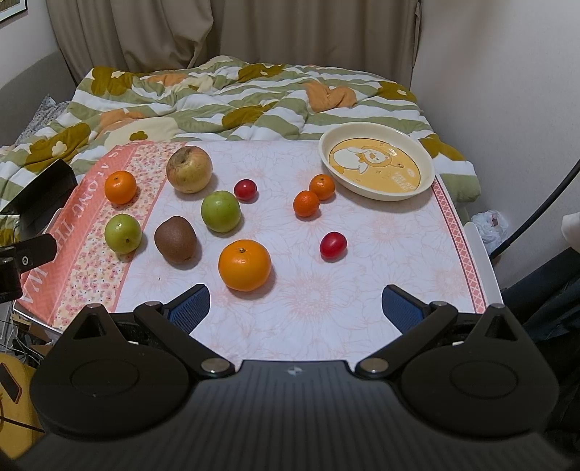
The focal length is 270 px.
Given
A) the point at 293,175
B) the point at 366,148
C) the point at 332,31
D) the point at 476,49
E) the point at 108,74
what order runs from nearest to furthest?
the point at 293,175
the point at 366,148
the point at 476,49
the point at 108,74
the point at 332,31

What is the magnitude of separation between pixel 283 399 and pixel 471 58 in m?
1.173

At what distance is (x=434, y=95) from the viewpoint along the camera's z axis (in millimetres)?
1059

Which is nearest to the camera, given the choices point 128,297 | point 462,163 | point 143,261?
point 128,297

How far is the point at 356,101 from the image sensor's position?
97.6 centimetres

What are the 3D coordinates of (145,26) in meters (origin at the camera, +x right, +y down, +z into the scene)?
(-0.790, -1.056, 0.980)

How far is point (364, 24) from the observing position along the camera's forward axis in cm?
115.8

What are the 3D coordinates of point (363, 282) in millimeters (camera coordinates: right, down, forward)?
(82, 69, 313)

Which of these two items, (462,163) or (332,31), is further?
(332,31)

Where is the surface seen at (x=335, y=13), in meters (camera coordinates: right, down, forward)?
(0.218, -1.121, 1.099)

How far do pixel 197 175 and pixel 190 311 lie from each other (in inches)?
11.53

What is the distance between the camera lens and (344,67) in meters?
1.370

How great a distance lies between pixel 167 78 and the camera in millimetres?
1016

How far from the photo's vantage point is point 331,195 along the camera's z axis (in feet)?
1.315

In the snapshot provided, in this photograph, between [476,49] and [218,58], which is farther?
[218,58]

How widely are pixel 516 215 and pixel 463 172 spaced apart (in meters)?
0.277

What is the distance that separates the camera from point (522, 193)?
60.0 cm

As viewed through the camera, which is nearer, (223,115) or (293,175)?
(293,175)

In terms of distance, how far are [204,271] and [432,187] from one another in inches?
14.97

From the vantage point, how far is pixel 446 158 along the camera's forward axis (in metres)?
0.616

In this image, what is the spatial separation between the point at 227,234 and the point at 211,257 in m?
0.039

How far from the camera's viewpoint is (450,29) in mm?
785

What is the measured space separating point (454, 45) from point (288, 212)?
108.4cm
